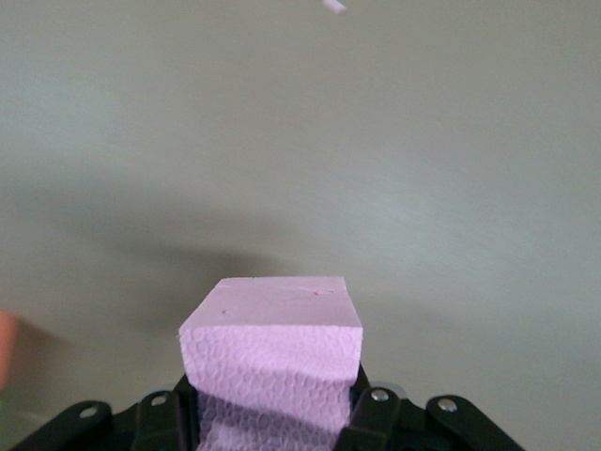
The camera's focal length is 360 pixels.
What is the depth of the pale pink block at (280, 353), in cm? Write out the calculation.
Physical span: about 5.9 cm
Endpoints: (182, 353), (360, 353)
Apparent span = 360 - 182 = 178 px
Distance = focal length * physical span / apparent span = 360 * 5.9 / 178 = 11.9 cm
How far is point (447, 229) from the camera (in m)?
0.293
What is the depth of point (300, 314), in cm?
12.7
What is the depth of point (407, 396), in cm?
29.6
